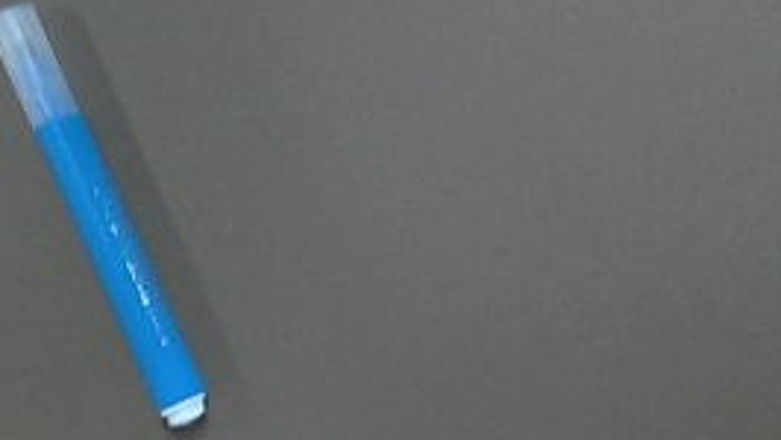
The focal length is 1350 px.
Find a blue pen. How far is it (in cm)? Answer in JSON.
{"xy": [66, 139], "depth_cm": 40.2}
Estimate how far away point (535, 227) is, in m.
0.382
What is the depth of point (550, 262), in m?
0.382
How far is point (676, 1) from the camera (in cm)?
36.8
